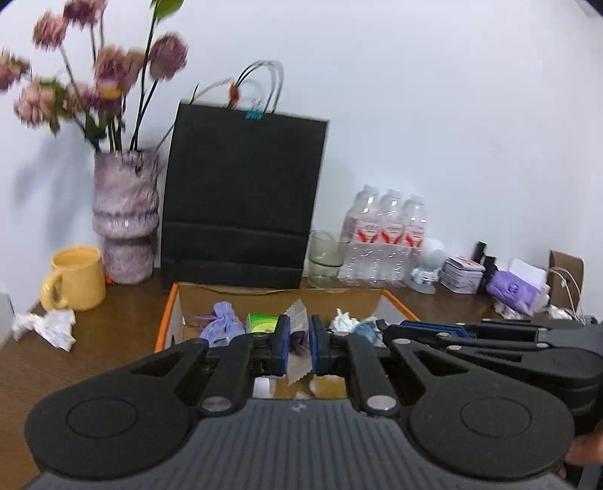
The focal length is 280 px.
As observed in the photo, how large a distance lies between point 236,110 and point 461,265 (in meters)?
0.647

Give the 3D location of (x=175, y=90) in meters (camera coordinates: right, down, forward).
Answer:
(-0.244, -0.315, 0.444)

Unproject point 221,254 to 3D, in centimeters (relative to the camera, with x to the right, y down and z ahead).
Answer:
(-13.4, 0.3, 46.5)

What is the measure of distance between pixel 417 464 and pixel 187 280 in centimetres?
47.5

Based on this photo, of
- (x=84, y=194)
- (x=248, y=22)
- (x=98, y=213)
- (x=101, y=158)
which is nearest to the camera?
(x=101, y=158)

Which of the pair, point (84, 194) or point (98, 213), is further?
point (84, 194)

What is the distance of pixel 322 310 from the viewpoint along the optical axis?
42.8cm

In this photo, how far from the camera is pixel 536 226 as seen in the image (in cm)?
78.2

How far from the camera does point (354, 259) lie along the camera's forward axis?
606 millimetres

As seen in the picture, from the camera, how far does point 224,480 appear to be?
0.036 metres

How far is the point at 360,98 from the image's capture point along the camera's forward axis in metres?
0.525

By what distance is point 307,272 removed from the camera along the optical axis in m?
0.615

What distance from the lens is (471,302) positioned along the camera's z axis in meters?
0.631

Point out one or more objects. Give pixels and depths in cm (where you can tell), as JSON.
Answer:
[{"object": "cardboard box", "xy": [396, 302], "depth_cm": 41.7}, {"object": "clear sachet", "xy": [298, 341]}]

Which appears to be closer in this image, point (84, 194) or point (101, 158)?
point (101, 158)

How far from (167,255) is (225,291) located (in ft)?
0.475

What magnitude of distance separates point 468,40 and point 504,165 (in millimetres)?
388

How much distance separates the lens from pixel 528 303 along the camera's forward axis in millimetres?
501
